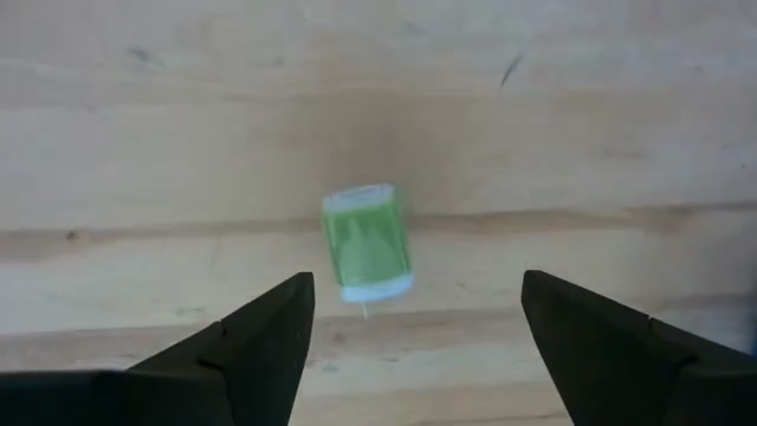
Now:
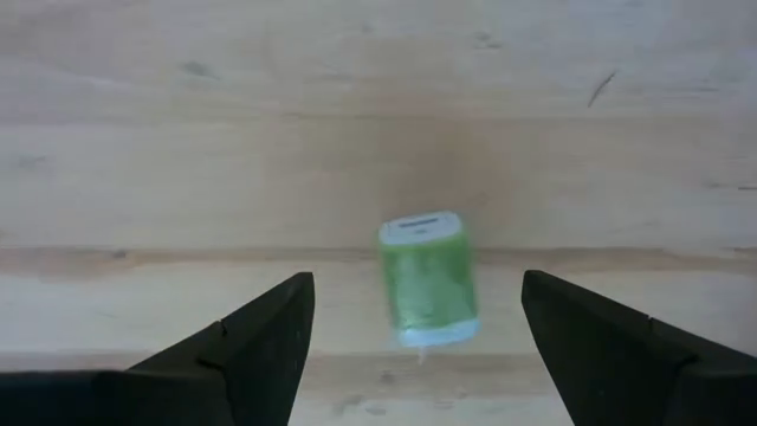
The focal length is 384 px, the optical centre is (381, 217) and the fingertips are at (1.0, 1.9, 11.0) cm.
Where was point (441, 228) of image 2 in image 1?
[378, 198]
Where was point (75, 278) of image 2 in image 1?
[21, 261]
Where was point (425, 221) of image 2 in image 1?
[363, 192]
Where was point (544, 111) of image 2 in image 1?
[462, 91]
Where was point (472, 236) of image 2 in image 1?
[404, 202]
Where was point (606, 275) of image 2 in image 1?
[523, 235]
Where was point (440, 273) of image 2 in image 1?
[378, 237]
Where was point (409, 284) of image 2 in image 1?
[351, 248]
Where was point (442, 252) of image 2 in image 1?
[380, 219]
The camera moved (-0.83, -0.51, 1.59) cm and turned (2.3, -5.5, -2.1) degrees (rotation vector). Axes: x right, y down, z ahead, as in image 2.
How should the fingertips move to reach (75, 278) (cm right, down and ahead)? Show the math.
In image 1: (21, 261)
Lens distortion: small
With the camera's turn undone = (21, 261) rotated by (-2.3, 5.5, 2.1) degrees = (82, 261)
Parallax in y = 261 − 278 = -17 px
Pixels from centre = 261 − 217 = 44 px
Depth = (focal length × move down − pixels from centre × move ahead) / parallax = (384 × (-0.51) − 44 × 1.59) / (-17) = (-195.84 − 69.96) / (-17) = -265.8 / (-17) = 15.6 cm
Right of the camera ≈ -12.6 cm
Down from the camera ≈ 2.5 cm
Offset = (right, down, depth) − fingertips = (-12.6, 2.5, 15.6) − (1.0, 1.9, 11.0) = (-13.6, 0.6, 4.6) cm
Between the fingers? no
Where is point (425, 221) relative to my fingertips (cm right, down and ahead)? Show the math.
In image 1: (363, 192)
Lens distortion: small
With the camera's turn undone = (363, 192) rotated by (-2.3, 5.5, 2.1) degrees = (401, 207)
Parallax in x = 401 − 425 = -24 px
Pixels from centre = 401 − 381 = 20 px
Depth = (focal length × move right − pixels from centre × move ahead) / parallax = (384 × (-0.83) − 20 × 1.59) / (-24) = (-318.72 − 31.8) / (-24) = -350.52 / (-24) = 14.6 cm
Right of the camera = (x − centre x) × depth / focal length = (425 − 381) × 14.6 / 384 = 1.7 cm
Down from the camera = (y − centre y) × depth / focal length = (221 − 217) × 14.6 / 384 = 0.2 cm
Offset = (right, down, depth) − fingertips = (1.7, 0.2, 14.6) − (1.0, 1.9, 11.0) = (0.7, -1.7, 3.6) cm
Between the fingers? no
